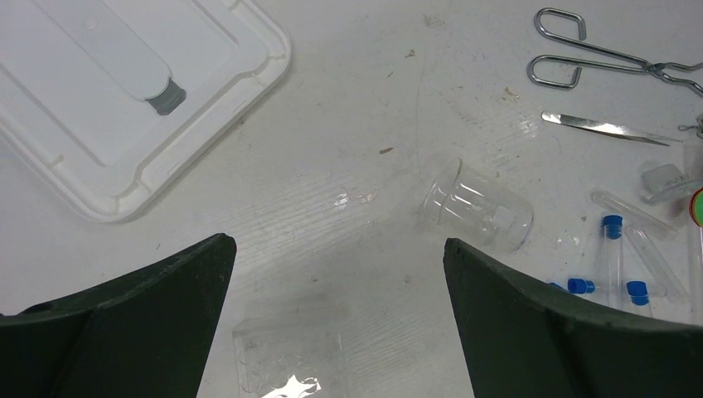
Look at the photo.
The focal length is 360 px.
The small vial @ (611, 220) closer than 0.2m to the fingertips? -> No
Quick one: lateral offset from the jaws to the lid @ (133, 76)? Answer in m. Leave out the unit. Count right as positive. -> -0.178
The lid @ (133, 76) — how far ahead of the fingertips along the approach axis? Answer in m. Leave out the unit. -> 0.186
